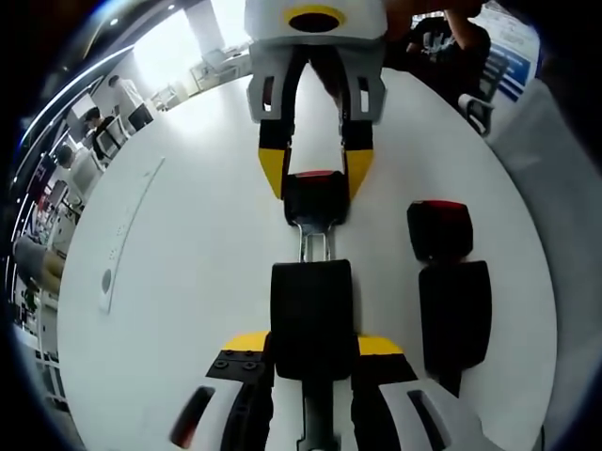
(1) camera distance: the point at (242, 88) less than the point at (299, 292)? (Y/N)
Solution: N
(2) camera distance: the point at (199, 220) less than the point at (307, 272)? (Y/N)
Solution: N
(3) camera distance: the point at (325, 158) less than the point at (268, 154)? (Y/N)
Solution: N
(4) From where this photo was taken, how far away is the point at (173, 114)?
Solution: 39.9 cm
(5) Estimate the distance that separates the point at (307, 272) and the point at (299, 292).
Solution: 1.2 cm
